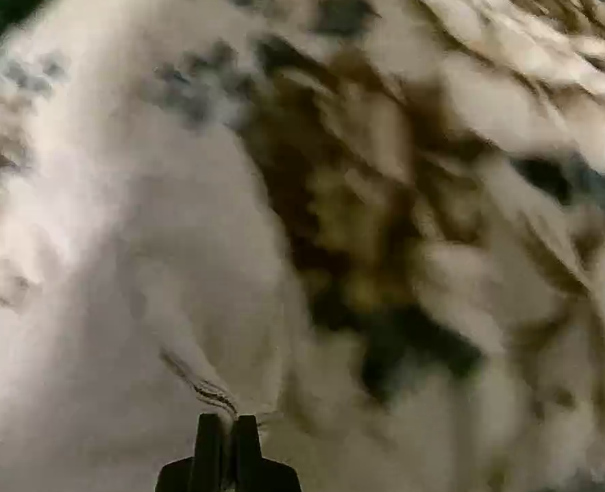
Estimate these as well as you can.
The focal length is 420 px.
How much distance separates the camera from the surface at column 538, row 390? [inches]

about 5.8 inches

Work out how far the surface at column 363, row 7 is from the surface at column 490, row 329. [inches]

about 6.7 inches

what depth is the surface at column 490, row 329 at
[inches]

about 6.1 inches

